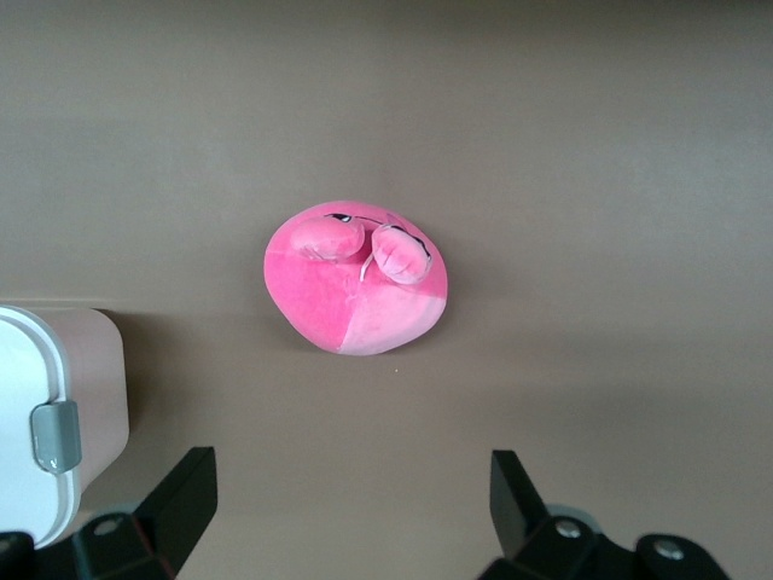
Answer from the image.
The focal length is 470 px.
Panning which way, right or left, would carry the white lid at (39,498) out of view before it ever reaches the centre?
Right.
If a robot asked for the item further right, in the camera's view, chose wrongly, which did it take, the toy at (355,277) or the white lid at (39,498)?
The white lid.
